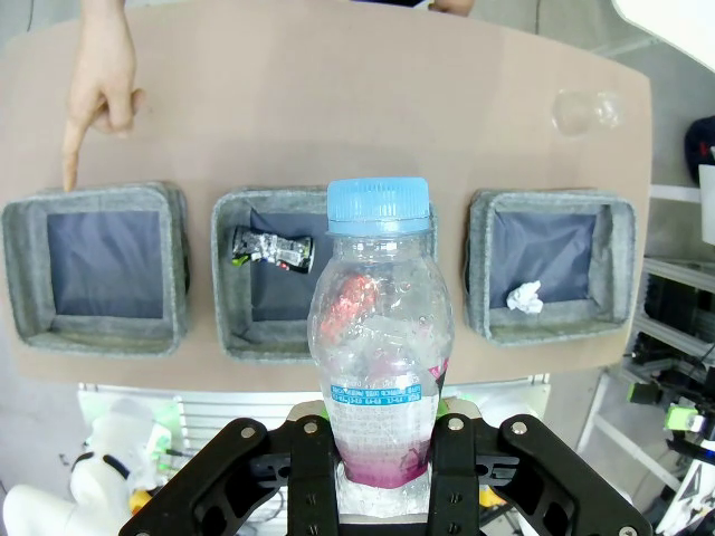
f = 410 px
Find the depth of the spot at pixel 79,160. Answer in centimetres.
48.4 centimetres

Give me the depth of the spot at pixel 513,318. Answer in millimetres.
633 millimetres

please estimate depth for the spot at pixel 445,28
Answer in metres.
0.528 metres

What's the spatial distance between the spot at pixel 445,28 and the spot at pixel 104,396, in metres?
0.934 metres

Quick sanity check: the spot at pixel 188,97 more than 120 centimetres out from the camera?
No

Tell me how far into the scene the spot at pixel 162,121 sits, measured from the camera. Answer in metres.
0.498 metres

